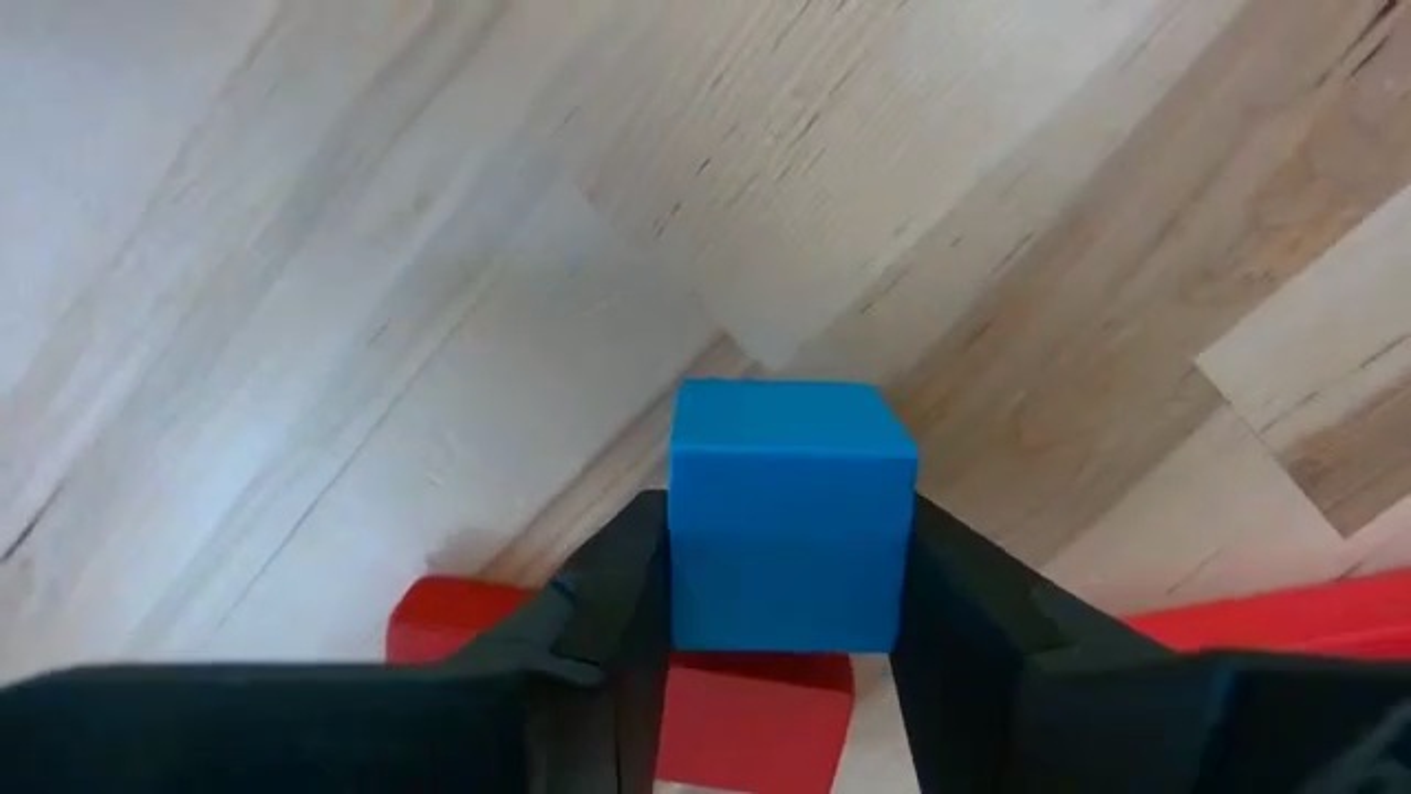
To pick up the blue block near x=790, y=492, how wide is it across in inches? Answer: My estimate is 1.2 inches.
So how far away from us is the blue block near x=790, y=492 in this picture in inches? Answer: Roughly 3.5 inches from the viewpoint.
